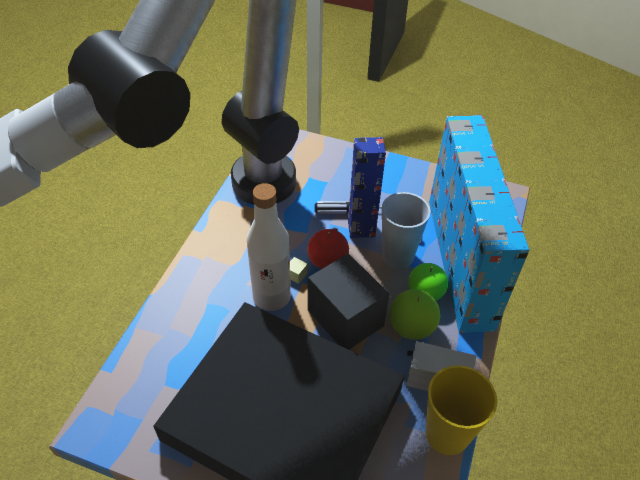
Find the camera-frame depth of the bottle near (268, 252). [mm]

It's about 885 mm away.

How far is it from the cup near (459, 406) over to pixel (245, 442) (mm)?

Close to 287 mm.

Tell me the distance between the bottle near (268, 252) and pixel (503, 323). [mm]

Close to 1380 mm.

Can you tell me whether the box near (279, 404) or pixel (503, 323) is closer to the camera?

The box near (279, 404) is in front.

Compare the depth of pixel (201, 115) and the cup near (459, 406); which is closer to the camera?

Closer: the cup near (459, 406)

